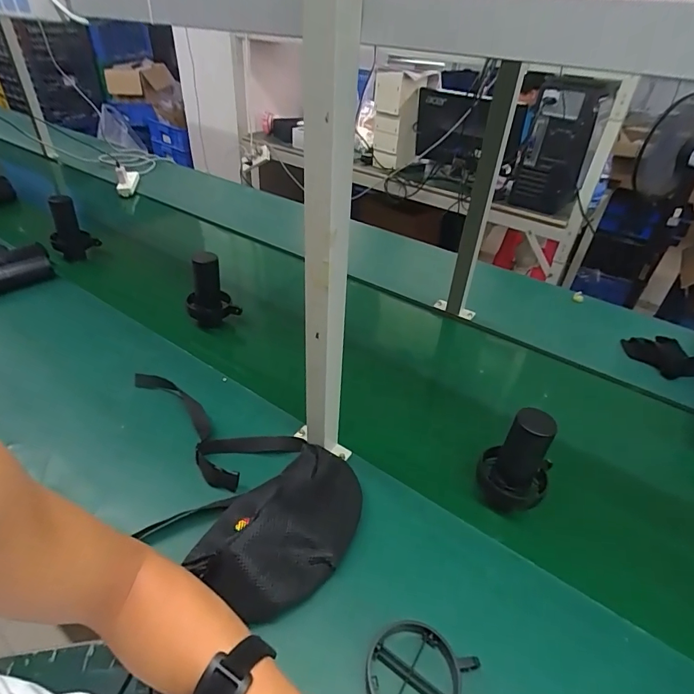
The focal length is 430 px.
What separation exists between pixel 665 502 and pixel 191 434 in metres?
0.809

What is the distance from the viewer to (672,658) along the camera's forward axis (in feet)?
1.619

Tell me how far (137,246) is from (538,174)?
4.940ft

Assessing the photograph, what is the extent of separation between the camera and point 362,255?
5.159 ft

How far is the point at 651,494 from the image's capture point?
2.363 feet

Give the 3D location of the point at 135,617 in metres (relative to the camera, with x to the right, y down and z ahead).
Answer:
(-0.167, 0.213, 0.335)

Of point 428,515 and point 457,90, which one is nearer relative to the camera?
point 428,515

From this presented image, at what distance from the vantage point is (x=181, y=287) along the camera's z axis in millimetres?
1295

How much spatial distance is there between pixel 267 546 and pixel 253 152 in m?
2.301

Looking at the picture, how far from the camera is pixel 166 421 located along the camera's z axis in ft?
2.455

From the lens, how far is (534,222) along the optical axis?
171.3cm

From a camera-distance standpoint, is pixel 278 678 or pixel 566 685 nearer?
pixel 278 678

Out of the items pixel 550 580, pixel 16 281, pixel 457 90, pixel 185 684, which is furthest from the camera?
pixel 457 90

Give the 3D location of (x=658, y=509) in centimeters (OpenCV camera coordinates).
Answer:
(51.7, 26.9, 70.5)

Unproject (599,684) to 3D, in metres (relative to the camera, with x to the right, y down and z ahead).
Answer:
(0.284, 0.380, 0.478)

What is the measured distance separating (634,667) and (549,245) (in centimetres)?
166.1

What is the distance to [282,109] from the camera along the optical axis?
2.391m

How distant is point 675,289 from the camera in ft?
7.468

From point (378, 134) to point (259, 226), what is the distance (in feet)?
3.202

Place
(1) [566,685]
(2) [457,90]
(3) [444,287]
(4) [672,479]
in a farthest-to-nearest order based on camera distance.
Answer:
(2) [457,90]
(3) [444,287]
(4) [672,479]
(1) [566,685]

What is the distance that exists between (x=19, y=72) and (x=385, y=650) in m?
2.296

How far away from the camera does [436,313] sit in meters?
1.113

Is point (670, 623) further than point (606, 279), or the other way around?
point (606, 279)
